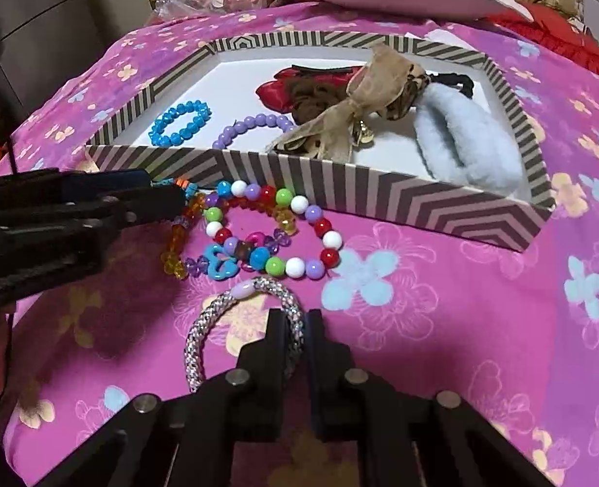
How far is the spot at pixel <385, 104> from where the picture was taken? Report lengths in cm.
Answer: 16.8 centimetres
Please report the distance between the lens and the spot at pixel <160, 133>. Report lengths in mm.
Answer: 244 millimetres
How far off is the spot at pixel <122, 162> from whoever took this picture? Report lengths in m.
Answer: 0.193 metres
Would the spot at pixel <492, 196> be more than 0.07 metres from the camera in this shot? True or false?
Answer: True
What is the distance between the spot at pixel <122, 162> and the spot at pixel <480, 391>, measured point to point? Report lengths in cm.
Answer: 26.5 centimetres
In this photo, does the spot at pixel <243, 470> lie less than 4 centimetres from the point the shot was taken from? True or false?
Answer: False
